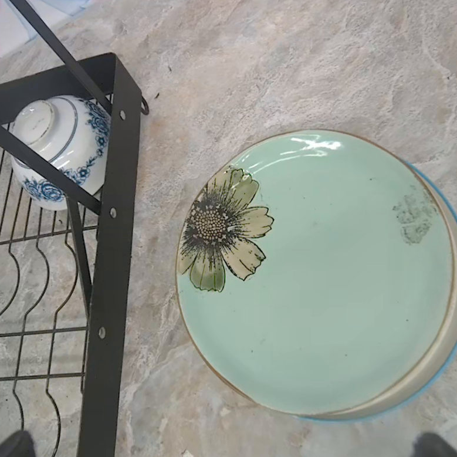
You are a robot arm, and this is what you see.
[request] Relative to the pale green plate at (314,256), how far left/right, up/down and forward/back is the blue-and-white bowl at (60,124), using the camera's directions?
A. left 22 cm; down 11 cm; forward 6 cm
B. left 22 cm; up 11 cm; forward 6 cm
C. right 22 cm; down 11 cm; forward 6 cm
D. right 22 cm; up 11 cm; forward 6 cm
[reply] B
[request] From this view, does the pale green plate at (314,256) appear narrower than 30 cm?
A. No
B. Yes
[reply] B
